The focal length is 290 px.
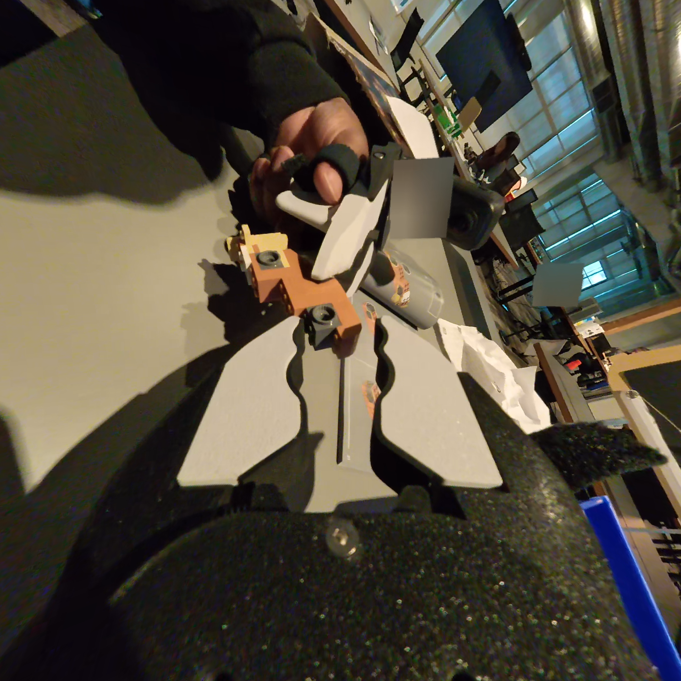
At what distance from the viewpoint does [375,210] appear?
0.596 ft

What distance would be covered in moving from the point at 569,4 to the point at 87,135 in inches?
281.02

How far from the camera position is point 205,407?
79 mm

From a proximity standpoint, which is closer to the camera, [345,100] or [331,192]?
[331,192]

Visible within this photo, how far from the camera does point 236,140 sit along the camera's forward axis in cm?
27.8

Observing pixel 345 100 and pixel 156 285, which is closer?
pixel 156 285

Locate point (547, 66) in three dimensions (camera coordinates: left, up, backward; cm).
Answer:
(-360.9, 477.2, -498.3)

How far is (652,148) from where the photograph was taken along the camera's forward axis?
4.711 meters

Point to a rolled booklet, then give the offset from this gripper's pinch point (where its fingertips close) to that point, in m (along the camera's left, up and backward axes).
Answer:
(413, 294), offset (-0.084, 0.043, -0.185)

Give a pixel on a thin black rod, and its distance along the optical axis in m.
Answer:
[341, 405], 0.229 m

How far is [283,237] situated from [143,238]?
3.40 inches

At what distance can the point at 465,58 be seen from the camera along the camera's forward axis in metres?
4.055

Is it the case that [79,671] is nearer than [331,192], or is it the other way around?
[79,671]

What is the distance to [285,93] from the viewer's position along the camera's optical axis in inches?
8.91

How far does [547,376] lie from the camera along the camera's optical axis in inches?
59.61

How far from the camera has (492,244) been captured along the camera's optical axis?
270.4 cm

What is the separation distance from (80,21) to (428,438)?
1.911 metres

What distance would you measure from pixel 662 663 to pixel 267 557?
423 millimetres

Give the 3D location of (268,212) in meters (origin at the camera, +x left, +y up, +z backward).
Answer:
(0.056, 0.098, -0.220)
